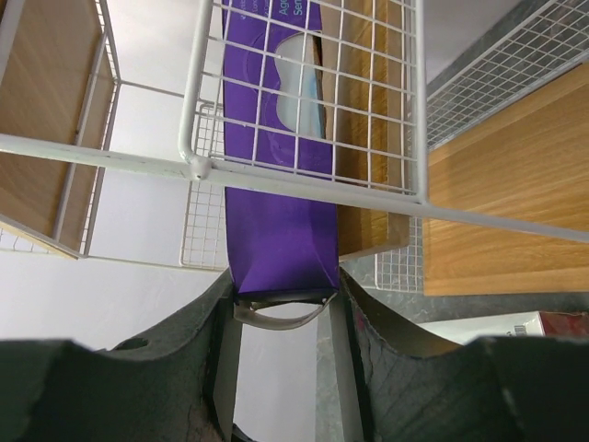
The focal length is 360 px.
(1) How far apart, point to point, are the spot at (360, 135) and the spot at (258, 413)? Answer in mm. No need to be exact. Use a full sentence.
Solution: A string stretched from the spot at (360, 135) to the spot at (258, 413) would measure 836 mm.
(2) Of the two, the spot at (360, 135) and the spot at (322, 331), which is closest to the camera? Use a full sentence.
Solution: Between the spot at (322, 331) and the spot at (360, 135), the nearer to the camera turns out to be the spot at (360, 135).
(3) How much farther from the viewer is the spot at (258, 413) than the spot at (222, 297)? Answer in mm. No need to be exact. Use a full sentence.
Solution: The depth of the spot at (258, 413) minus the depth of the spot at (222, 297) comes out to 707 mm.
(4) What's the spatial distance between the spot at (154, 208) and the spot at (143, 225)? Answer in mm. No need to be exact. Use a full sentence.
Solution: From the spot at (154, 208) to the spot at (143, 225) it is 46 mm.
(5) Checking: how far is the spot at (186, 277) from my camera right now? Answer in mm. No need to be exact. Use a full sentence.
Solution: The camera is separated from the spot at (186, 277) by 831 mm.
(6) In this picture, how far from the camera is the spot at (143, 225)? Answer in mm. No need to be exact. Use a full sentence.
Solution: The distance between the camera and the spot at (143, 225) comes out to 827 mm.
